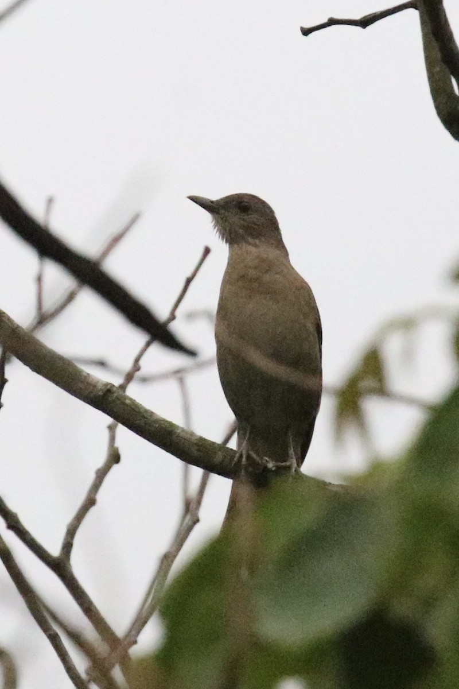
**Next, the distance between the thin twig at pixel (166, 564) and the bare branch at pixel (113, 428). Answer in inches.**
The distance is about 5.6 inches.

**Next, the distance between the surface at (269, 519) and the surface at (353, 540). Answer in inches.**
The distance is about 1.3 inches.

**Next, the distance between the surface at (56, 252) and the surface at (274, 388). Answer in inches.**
The distance is about 38.0 inches.

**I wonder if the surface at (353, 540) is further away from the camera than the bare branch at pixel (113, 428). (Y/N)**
N

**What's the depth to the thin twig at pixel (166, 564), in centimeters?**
The camera is 102.9 centimeters from the thin twig at pixel (166, 564).

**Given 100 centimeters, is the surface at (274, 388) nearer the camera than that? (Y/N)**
N

